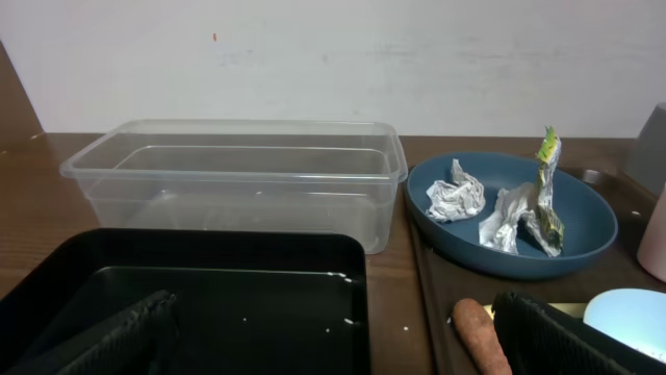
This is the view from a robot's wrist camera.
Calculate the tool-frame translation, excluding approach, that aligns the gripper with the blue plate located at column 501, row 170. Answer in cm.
Right 21.3 cm / down 9.8 cm
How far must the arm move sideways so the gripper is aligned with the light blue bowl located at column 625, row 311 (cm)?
Right 20.9 cm
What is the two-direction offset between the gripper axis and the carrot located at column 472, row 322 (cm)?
Right 10.2 cm / down 12.7 cm
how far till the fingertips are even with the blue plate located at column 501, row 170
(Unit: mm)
330 mm
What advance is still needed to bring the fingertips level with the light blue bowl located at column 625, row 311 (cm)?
10.7 cm
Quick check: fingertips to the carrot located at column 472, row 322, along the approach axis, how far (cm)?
10.9 cm
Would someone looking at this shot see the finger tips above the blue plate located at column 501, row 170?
No
